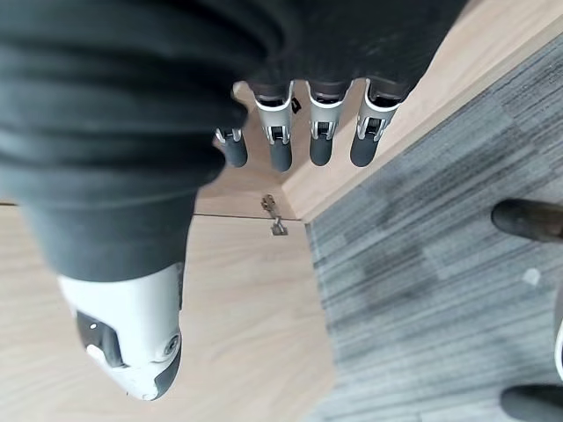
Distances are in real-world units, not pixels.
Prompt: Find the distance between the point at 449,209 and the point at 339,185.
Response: Around 9.0 inches.

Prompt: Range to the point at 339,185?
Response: Around 25.8 inches.

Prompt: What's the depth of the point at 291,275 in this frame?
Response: Around 25.9 inches.

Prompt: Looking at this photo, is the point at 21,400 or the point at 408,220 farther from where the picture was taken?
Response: The point at 408,220.

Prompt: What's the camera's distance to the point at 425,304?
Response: Around 24.0 inches.

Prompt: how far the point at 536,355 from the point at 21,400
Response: Around 30.5 inches.

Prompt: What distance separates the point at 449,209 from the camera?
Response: Around 22.7 inches.

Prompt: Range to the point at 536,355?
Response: Around 19.8 inches.

